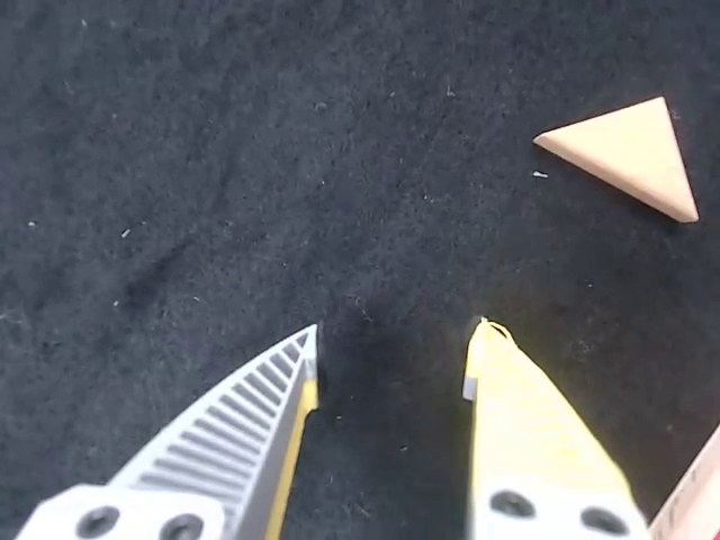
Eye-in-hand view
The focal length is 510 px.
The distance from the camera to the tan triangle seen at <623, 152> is 13.7 cm.
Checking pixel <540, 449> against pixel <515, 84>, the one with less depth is pixel <540, 449>.
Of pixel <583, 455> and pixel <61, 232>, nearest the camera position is pixel <583, 455>.
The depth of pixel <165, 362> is 14.0 cm.
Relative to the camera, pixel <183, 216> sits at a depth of 14.0 cm.
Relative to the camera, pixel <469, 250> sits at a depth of 14.3 cm.
